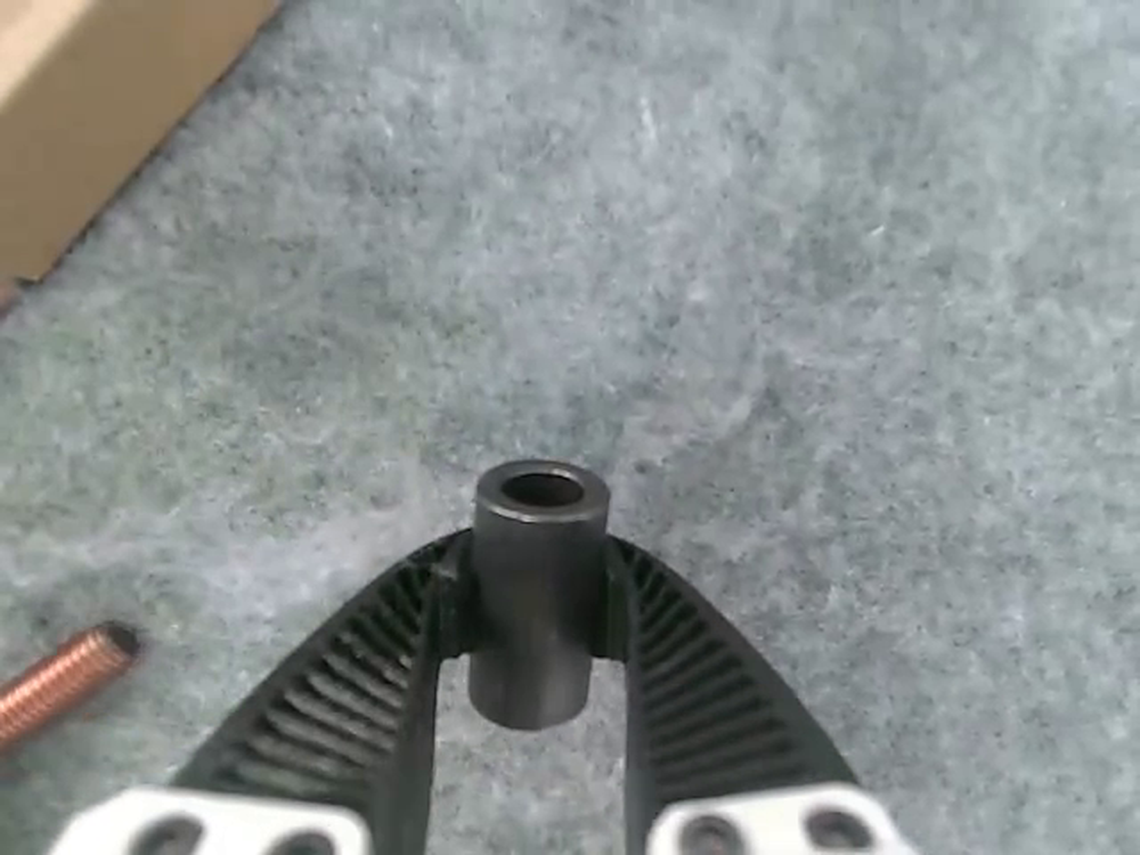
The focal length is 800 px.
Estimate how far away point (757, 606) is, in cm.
15.2
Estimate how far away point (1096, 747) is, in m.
0.158
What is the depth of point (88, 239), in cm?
14.4
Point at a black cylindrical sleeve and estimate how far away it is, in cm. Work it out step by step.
Location: (538, 615)
Edges: (536, 729), (541, 460)
Span in pixels = sqrt((541 - 536)^2 + (729 - 460)^2) = 269 px
Real span: about 4.0 cm
Depth = focal length * real span / span in pixels = 800 * 4.0 / 269 = 11.9 cm
